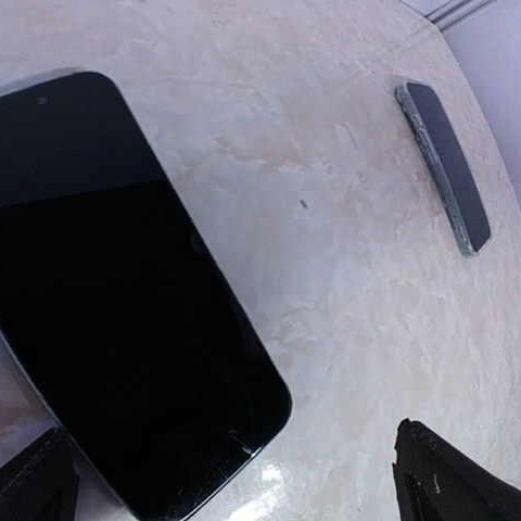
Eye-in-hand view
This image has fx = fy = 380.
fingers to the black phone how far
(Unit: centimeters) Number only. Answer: 5.9
